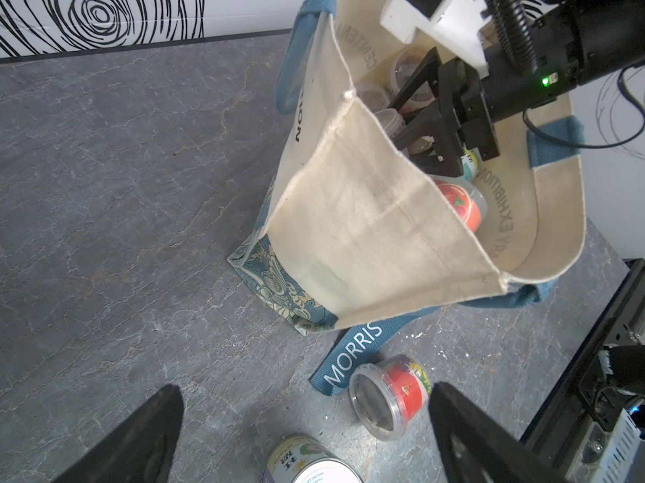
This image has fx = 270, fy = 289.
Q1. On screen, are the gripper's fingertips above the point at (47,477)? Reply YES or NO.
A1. YES

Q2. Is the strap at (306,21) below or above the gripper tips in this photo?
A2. above

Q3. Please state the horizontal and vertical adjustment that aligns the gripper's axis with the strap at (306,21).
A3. 1 millimeter to the right; 130 millimeters up

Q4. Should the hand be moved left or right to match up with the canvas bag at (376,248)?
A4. right

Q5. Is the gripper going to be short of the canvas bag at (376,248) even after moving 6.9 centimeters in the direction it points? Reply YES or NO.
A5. YES

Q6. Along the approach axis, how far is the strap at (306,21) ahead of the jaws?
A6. about 155 millimeters

